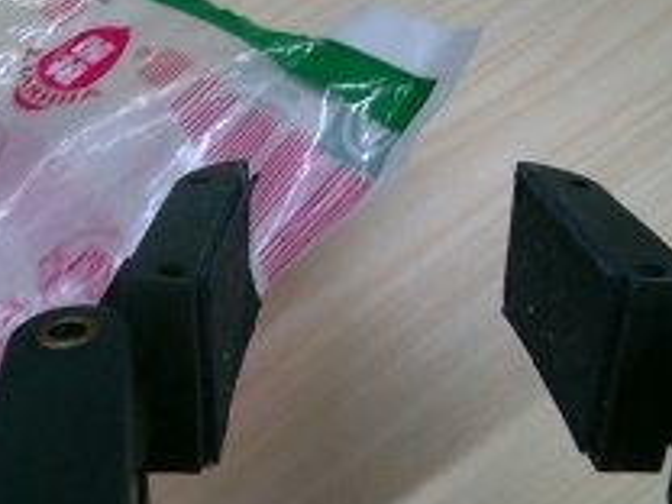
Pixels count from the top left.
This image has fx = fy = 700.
Operator: Tell me the distance from the viewpoint to the point at [612, 166].
A: 10.6 centimetres B: 20.8 centimetres
Robot: B
Operator: the depth at the point at [460, 195]?
A: 20.6 centimetres B: 41.2 centimetres
Robot: A
Operator: Estimate how far from the lens the point at [625, 27] is.
A: 16.9 centimetres B: 24.1 centimetres
Robot: B
Operator: What's the camera depth reading for the point at [541, 318]?
A: 6.8 centimetres B: 10.0 centimetres C: 14.7 centimetres D: 4.6 centimetres
Robot: B
